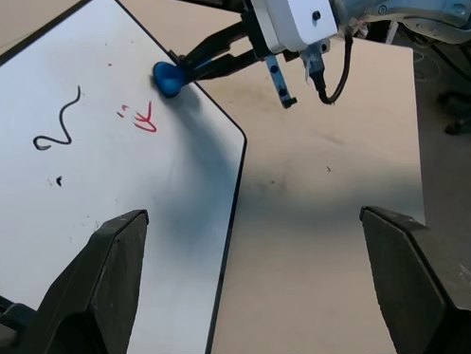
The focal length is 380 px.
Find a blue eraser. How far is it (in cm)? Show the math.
Position in the image: (168, 76)
Edge pixels: (161, 62), (177, 94)
Span in pixels = √((177 − 161)² + (94 − 62)²) = 36 px
True span ≈ 1.4 cm
Depth = focal length × true span ÷ span in pixels = 380 × 1.4 ÷ 36 = 14.8 cm
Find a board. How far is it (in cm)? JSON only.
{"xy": [59, 140], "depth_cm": 10.1}
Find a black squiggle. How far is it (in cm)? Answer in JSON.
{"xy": [40, 138], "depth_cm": 9.7}
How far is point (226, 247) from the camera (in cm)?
13.6
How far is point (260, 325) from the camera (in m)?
0.118
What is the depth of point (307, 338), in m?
0.116
